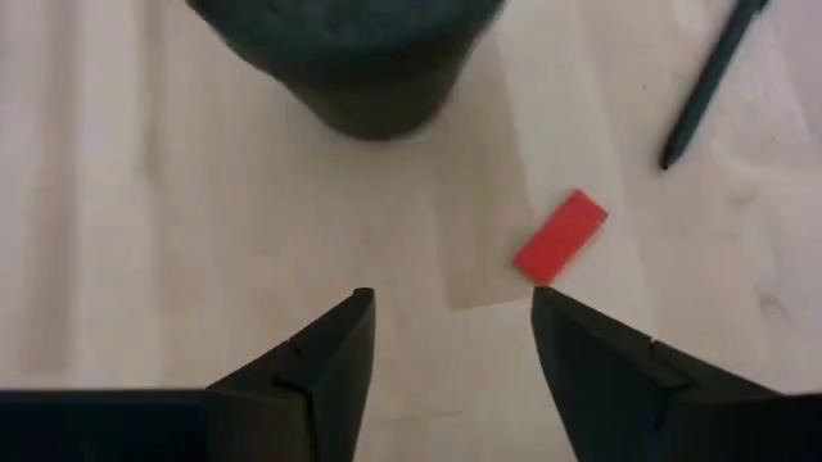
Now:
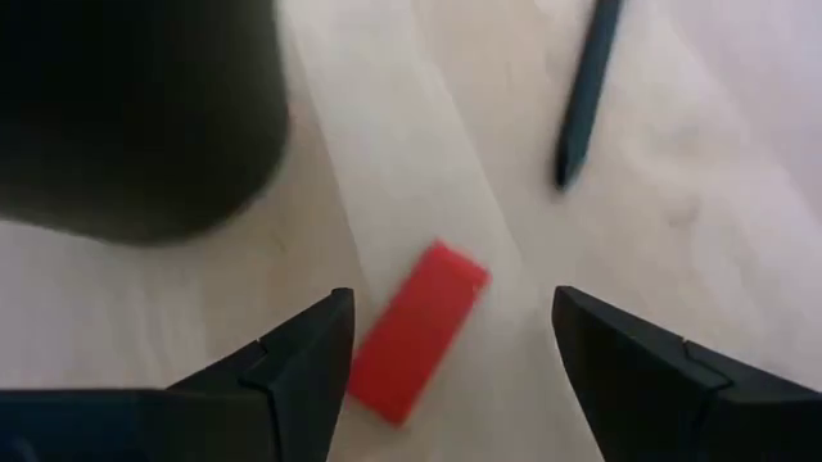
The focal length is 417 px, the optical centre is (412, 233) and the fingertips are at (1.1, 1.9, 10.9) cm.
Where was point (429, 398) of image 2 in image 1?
[561, 277]
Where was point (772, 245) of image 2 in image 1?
[800, 230]
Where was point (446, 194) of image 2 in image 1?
[587, 161]
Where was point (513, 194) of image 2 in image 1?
[631, 167]
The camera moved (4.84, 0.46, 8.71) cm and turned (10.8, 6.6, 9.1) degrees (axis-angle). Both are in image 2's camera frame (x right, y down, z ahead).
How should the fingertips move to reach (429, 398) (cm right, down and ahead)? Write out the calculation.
Match in image 1: (561, 277)
Lens distortion: small
Corrected for the turn = (561, 277) rotated by (-10.8, -6.6, -9.1) degrees = (524, 335)
Disparity in x = 524 - 429 = 95 px
Pixels from centre = 524 - 412 = 112 px
Depth = (focal length * move right - pixels from centre * move ahead) / disparity = (417 * 4.84 - 112 * 8.71) / 95 = (2018.28 - 975.52) / 95 = 1042.76 / 95 = 11.0 cm
Right of the camera = (x - centre x) * depth / focal length = (429 - 412) * 11.0 / 417 = 0.4 cm
Down from the camera = (y - centre y) * depth / focal length = (398 - 233) * 11.0 / 417 = 4.4 cm
Offset = (right, down, depth) - fingertips = (0.4, 4.4, 11.0) - (1.1, 1.9, 10.9) = (-0.7, 2.5, 0.1) cm
Between the fingers? no
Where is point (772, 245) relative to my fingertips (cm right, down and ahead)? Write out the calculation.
Match in image 1: (800, 230)
Lens distortion: small
Corrected for the turn = (800, 230) rotated by (-10.8, -6.6, -9.1) degrees = (721, 253)
Disparity in x = 721 - 772 = -51 px
Pixels from centre = 721 - 412 = 309 px
Depth = (focal length * move right - pixels from centre * move ahead) / disparity = (417 * 4.84 - 309 * 8.71) / (-51) = (2018.28 - 2691.39) / (-51) = -673.11 / (-51) = 13.2 cm
Right of the camera: about 11.6 cm
Down from the camera: about 0.4 cm
Offset = (right, down, depth) - fingertips = (11.6, 0.4, 13.2) - (1.1, 1.9, 10.9) = (10.5, -1.5, 2.3) cm
Between the fingers? no
